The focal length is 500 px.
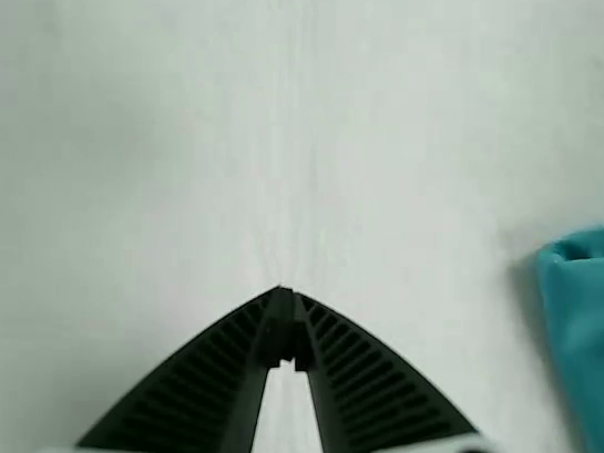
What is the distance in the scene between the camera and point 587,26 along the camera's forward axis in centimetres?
19.5

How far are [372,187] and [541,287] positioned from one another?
0.083 meters

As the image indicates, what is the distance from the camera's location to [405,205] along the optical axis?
0.693ft

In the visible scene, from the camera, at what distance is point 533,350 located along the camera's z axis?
22.8cm

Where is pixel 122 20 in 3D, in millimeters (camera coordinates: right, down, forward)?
(-71, -82, 201)

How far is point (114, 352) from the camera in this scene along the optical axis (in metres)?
0.225

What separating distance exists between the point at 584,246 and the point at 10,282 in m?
0.245

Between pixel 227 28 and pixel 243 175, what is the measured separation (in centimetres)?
5.8

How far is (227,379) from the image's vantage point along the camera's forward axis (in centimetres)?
9.9

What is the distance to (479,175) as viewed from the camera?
0.682 feet

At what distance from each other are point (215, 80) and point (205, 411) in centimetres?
14.7

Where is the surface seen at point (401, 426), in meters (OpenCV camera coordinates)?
(0.017, 0.035, 0.088)

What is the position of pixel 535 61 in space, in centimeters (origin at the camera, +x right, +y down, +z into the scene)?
(9.3, -6.5, 20.0)

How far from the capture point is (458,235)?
21.3cm

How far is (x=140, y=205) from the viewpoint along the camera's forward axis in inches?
8.42

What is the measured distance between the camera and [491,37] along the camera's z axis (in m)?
0.199

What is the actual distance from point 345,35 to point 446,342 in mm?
137
